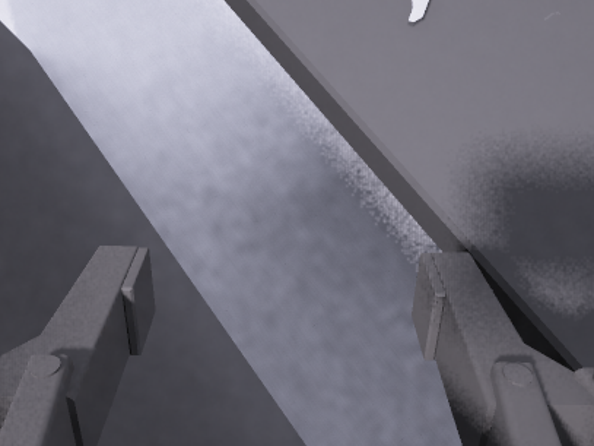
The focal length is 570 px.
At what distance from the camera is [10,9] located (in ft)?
3.733

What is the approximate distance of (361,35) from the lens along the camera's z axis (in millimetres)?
197

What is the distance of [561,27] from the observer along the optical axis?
0.192 metres

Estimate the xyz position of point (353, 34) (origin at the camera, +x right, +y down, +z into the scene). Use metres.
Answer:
(0.020, -0.066, 0.197)

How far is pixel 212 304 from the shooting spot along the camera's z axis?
0.978 m

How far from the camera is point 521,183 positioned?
7.15 inches

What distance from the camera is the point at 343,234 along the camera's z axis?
98.9 centimetres

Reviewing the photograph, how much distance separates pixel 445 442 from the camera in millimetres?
908

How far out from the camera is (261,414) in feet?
2.484

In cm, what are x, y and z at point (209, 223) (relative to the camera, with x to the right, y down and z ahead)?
(-15.4, -0.1, 101.0)

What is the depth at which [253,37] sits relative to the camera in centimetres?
108.5
